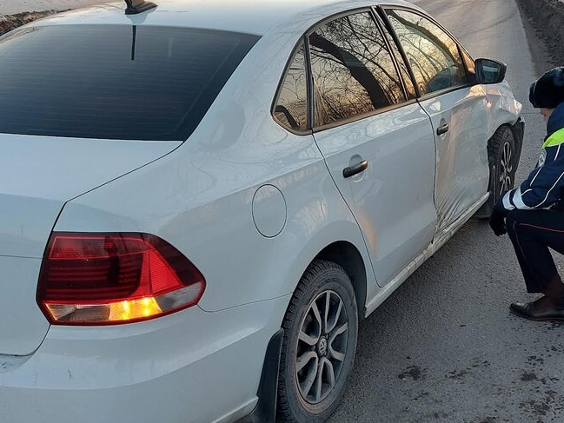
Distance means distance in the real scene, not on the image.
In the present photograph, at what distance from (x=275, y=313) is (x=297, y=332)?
0.21 meters

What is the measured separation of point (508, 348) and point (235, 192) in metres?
1.90

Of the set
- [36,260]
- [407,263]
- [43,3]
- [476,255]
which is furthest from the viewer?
[43,3]

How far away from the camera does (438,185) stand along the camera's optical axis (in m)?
3.92

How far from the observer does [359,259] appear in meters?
3.11

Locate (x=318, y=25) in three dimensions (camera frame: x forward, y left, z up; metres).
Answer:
(3.22, -0.17, 0.83)

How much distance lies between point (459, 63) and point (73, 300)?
325 centimetres

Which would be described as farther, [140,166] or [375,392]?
[375,392]

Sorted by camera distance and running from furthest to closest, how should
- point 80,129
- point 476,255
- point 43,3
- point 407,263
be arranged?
point 43,3 > point 476,255 > point 407,263 > point 80,129

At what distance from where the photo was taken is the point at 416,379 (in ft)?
10.8

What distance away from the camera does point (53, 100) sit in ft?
9.07

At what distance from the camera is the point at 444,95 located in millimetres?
4111

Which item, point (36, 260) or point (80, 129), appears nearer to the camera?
point (36, 260)

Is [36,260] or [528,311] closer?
[36,260]

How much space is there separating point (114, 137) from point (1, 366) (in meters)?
0.81

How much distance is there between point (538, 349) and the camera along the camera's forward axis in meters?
3.52

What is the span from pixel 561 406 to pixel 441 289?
1333 millimetres

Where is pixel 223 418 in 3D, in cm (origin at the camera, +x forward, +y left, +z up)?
(239, 19, -68)

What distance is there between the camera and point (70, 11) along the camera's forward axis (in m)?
3.68

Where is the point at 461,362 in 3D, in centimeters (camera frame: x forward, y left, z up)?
(342, -87, -73)

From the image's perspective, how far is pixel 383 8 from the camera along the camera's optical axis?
156 inches

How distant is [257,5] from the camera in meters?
3.36

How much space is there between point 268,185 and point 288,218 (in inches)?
5.9
